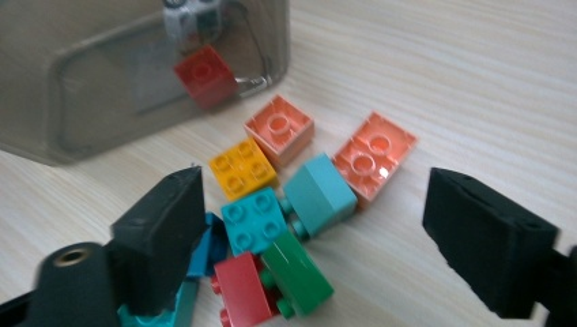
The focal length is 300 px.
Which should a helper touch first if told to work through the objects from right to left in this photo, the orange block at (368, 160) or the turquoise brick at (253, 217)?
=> The orange block.
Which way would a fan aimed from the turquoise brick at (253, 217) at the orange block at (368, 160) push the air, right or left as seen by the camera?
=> Right.
